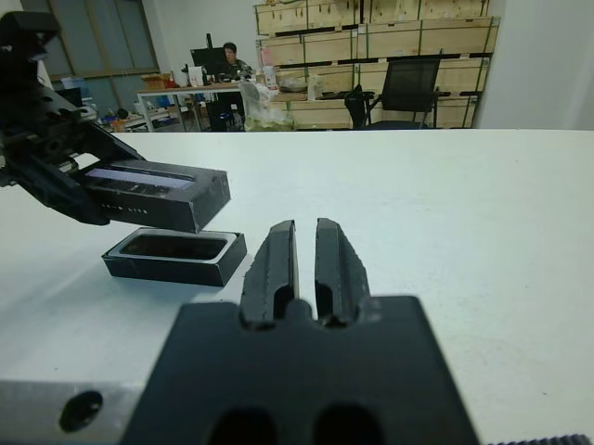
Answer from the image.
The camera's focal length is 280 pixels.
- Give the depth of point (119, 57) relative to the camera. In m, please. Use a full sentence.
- Along the camera's viewing axis, point (119, 57) is 4.1 meters out.
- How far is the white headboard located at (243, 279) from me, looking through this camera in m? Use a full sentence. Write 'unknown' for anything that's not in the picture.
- unknown
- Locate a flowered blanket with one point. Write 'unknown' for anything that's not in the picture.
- unknown
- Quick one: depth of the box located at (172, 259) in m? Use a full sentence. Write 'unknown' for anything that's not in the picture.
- Along the camera's viewing axis, the box located at (172, 259) is 0.2 meters out.
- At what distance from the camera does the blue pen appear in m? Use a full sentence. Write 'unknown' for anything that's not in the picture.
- unknown
